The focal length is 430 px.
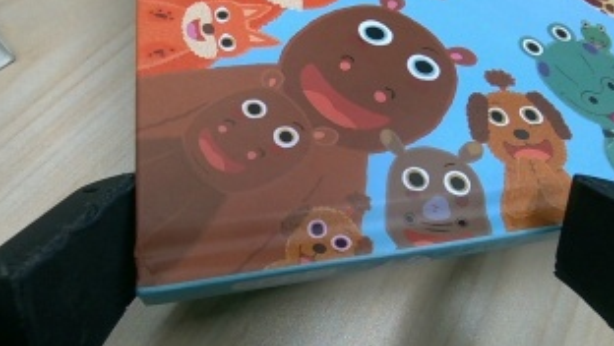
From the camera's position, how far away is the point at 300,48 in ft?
0.326

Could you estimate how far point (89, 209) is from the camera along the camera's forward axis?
6.8 cm

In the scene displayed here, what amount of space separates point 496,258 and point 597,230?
51mm

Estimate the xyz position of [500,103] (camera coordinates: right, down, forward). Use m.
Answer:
(0.046, -0.017, 0.101)

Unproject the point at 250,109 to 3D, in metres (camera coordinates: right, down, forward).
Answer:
(-0.012, -0.014, 0.090)

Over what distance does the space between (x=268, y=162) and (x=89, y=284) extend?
0.123 feet

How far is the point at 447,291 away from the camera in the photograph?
0.392 feet

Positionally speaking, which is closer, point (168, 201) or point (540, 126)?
point (168, 201)

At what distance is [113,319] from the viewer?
0.073m

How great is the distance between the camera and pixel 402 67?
0.101 meters

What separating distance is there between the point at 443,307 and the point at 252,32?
8.8cm

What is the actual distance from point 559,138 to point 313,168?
0.060 metres

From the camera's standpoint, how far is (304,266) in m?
0.078

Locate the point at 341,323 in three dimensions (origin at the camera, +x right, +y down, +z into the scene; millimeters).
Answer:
(9, 39, 112)

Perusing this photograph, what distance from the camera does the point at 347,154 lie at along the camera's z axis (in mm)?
89

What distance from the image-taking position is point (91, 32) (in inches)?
5.76

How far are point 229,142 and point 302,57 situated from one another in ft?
0.091

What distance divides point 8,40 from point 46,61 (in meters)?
0.016

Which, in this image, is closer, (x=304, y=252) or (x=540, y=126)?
(x=304, y=252)

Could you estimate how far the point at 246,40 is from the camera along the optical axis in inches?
3.87
